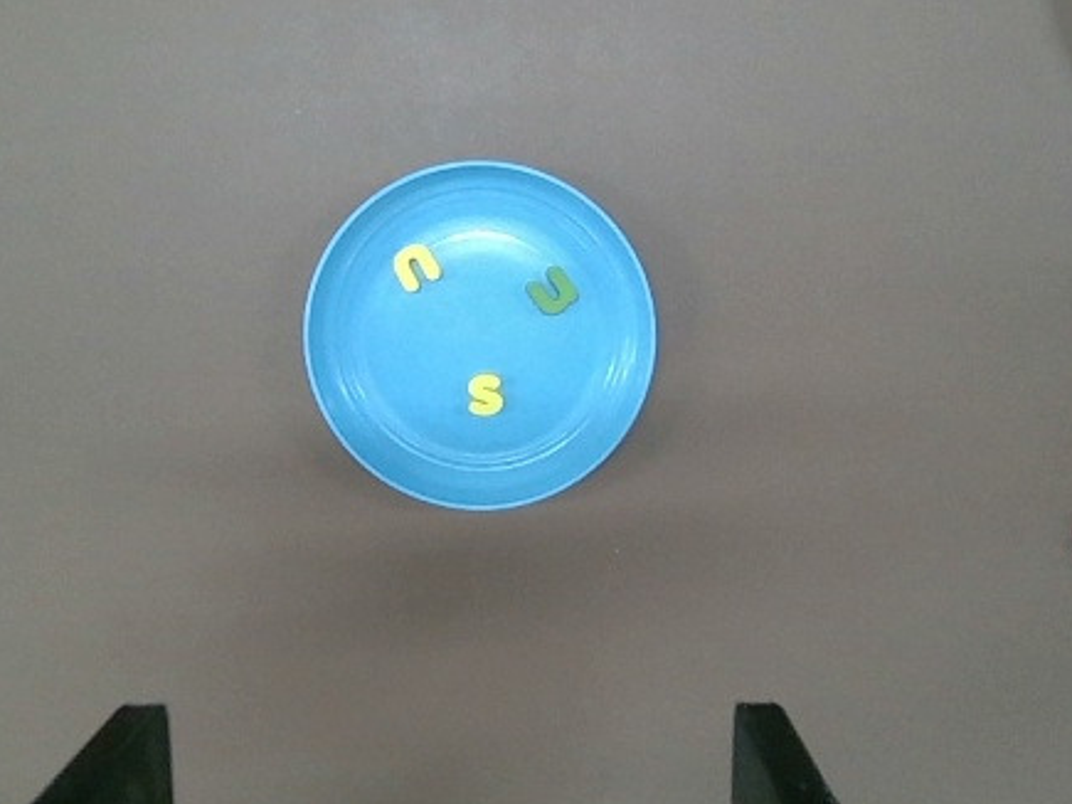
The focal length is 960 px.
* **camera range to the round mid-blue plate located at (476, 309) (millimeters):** 551
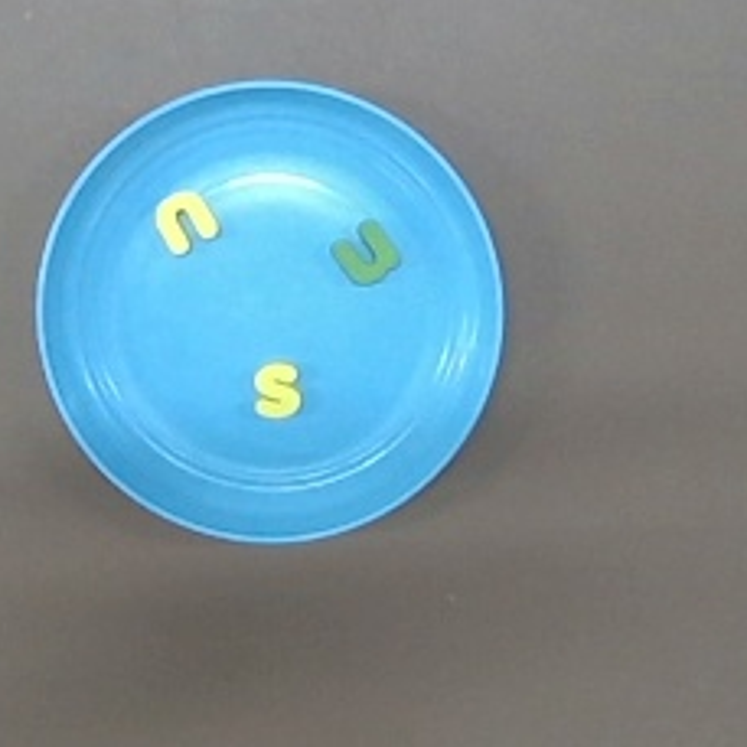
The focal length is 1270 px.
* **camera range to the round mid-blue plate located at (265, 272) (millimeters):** 550
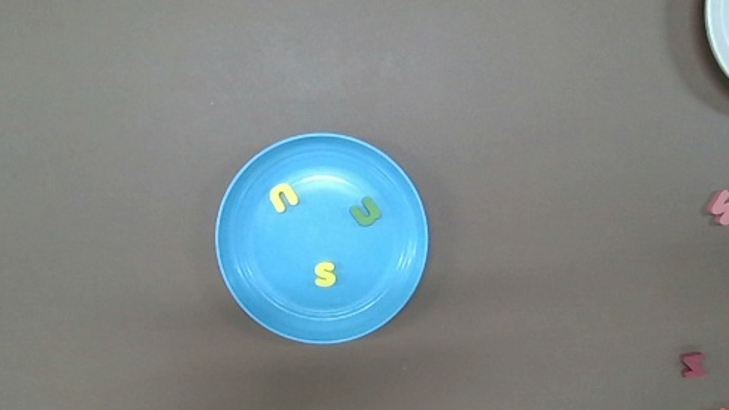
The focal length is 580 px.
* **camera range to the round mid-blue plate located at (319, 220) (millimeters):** 550
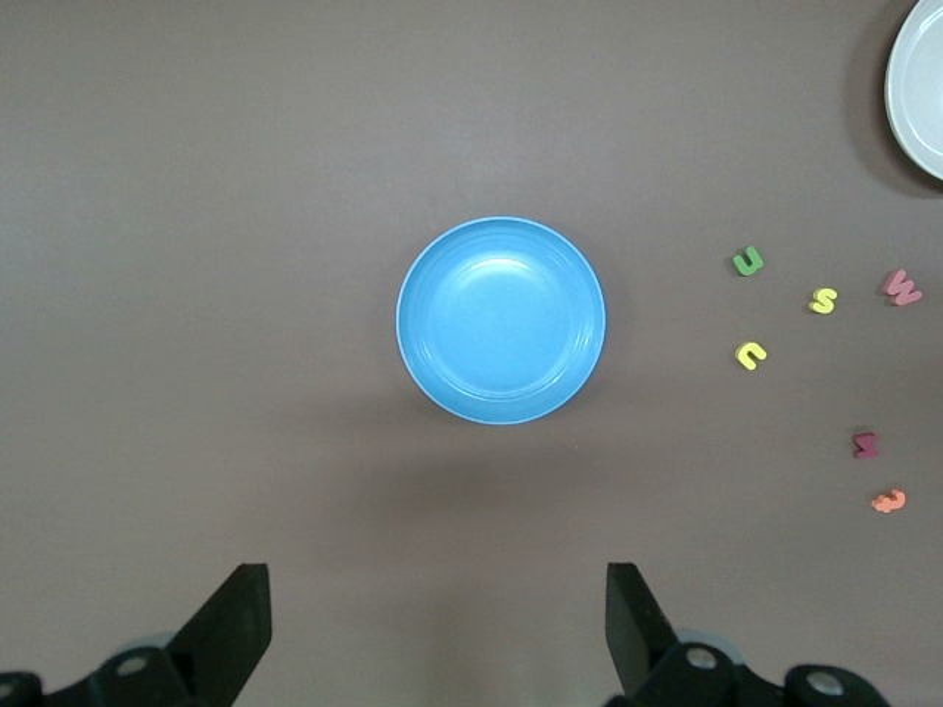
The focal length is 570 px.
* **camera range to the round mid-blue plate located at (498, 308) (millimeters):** 556
